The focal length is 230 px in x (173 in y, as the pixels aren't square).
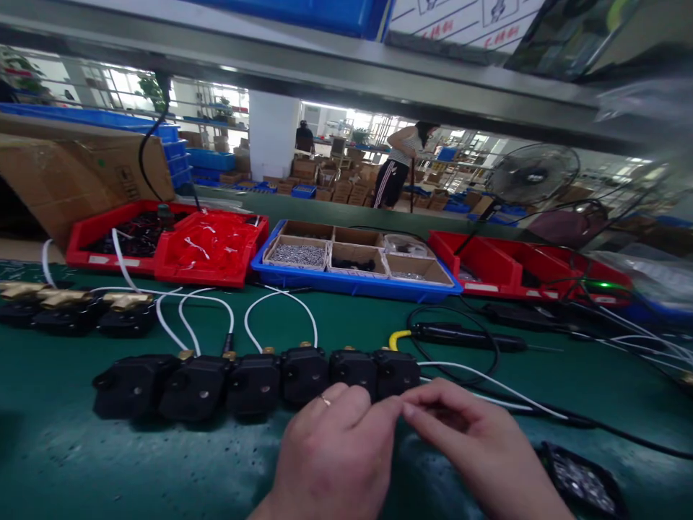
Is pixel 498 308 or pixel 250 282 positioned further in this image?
pixel 498 308

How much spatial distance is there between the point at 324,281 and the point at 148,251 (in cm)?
35.4

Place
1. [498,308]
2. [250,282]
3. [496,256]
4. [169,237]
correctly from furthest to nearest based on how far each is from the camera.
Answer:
[496,256] → [498,308] → [250,282] → [169,237]

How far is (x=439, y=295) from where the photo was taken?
516 mm

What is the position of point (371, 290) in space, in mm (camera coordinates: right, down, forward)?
(50, 84, 477)

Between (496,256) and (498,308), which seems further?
(496,256)

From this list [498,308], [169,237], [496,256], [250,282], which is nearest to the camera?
[169,237]

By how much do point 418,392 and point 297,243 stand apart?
436mm

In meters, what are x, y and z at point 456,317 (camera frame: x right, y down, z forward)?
(0.217, 0.151, 0.472)

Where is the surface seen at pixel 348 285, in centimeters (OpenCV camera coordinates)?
(0.3, 6.8, 46.2)

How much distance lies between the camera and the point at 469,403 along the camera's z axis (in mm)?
209

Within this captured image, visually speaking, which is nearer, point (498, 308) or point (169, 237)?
point (169, 237)

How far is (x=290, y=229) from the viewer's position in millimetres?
637

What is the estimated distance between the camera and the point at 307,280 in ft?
1.49

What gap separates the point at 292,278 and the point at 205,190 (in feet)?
2.79

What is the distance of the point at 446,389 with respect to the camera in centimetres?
22.6

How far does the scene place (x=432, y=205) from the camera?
3.81 metres

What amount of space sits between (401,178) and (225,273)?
8.679 feet

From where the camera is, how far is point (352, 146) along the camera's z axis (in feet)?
17.16

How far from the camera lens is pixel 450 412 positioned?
0.24 meters

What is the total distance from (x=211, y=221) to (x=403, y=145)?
2.19m

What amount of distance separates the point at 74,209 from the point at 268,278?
0.38 metres

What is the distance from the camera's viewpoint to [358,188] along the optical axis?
2.92 m
